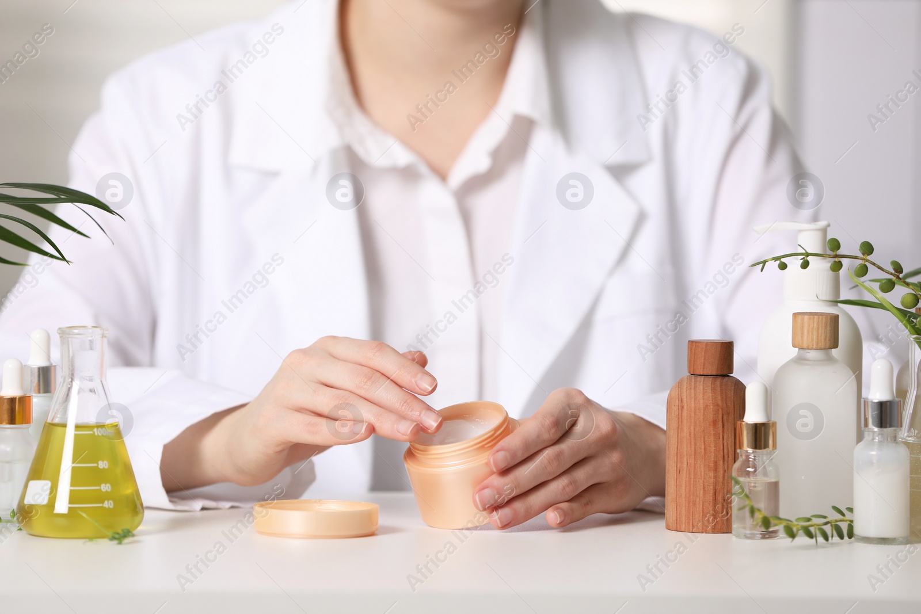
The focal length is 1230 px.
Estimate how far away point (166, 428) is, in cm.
74.5
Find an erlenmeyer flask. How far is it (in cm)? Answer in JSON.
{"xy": [81, 453], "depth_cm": 61.4}
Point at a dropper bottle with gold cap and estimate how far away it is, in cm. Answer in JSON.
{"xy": [756, 465], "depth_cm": 61.9}
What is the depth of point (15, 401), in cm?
63.7
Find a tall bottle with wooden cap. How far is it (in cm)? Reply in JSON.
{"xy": [814, 420], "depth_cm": 63.4}
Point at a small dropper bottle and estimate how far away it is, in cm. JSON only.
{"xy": [882, 465], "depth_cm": 60.2}
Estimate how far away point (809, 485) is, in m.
0.64
